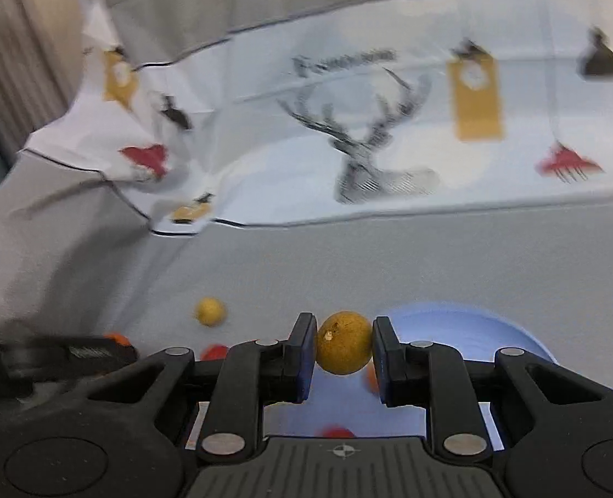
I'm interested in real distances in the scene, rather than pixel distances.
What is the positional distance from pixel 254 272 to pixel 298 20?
30.8 centimetres

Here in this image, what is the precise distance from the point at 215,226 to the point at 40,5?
82.1 cm

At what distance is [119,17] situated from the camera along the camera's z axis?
519 millimetres

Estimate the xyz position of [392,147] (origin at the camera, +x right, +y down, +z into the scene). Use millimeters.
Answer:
(108, -129, 502)

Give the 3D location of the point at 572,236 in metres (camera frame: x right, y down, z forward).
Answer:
(0.249, -0.009, 0.330)

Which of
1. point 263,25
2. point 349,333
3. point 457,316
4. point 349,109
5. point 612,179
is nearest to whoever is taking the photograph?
point 349,333

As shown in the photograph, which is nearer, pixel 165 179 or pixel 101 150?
pixel 101 150

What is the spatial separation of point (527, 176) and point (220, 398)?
1.422ft

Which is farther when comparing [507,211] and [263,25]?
[263,25]

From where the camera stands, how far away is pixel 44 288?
1.152ft

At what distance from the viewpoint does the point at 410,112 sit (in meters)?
0.49

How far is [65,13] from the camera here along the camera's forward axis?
72.7cm

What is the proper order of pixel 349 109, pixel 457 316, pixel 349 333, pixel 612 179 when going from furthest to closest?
pixel 349 109
pixel 612 179
pixel 457 316
pixel 349 333

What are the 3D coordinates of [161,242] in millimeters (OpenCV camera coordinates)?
(-191, -7, 518)

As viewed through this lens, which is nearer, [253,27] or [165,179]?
[253,27]

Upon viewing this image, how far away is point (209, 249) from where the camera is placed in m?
0.47

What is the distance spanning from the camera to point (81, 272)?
15.98 inches

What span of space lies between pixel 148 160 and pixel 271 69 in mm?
197

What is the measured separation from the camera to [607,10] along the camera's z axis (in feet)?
1.06

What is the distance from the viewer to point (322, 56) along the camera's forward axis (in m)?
0.47

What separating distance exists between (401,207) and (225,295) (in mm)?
208

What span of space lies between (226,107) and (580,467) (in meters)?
0.57

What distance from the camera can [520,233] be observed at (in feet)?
1.17
